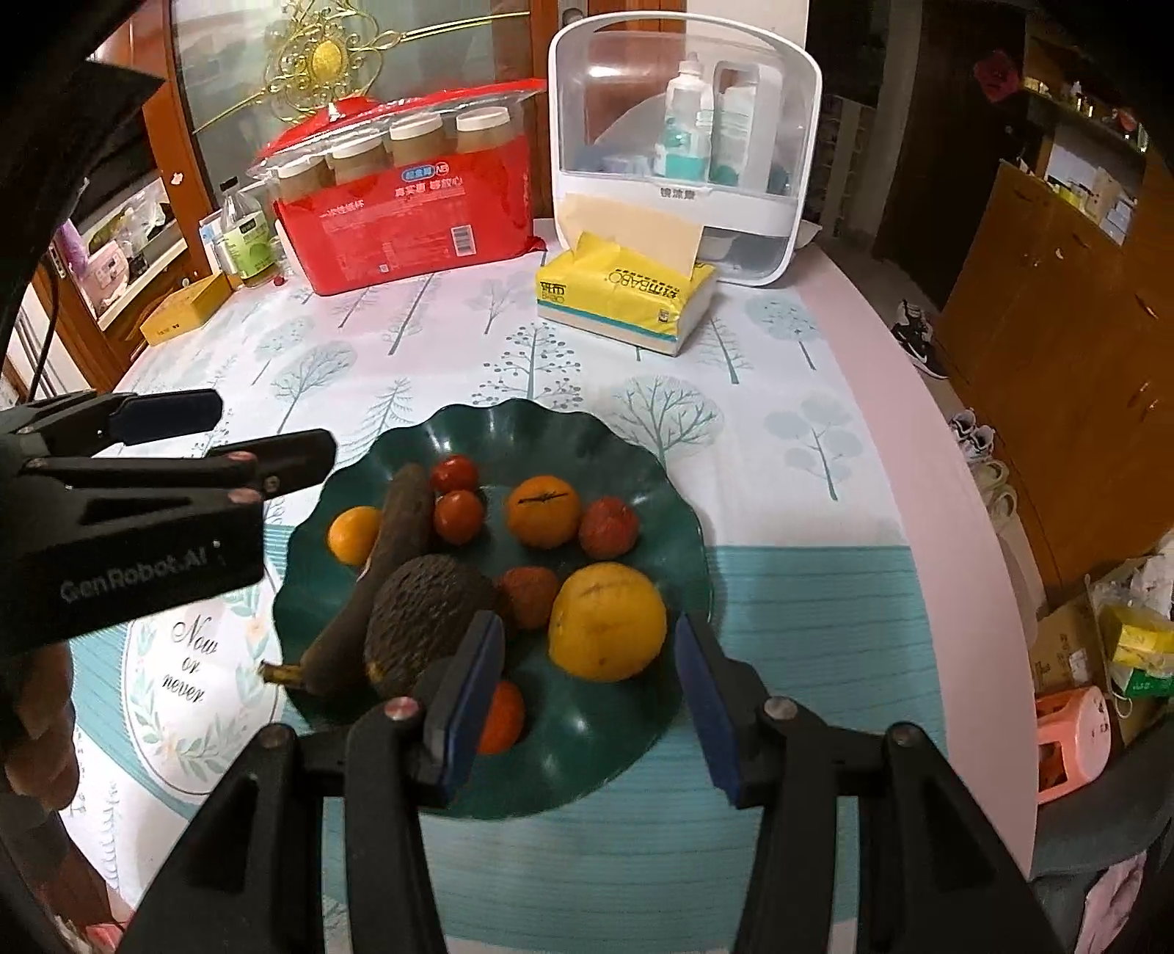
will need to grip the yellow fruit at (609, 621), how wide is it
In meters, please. 0.049 meters
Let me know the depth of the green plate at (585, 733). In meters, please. 0.183 meters
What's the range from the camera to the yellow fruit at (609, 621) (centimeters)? 17.4 centimeters
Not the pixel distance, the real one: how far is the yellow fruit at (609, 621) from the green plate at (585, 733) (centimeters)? 5.8 centimeters
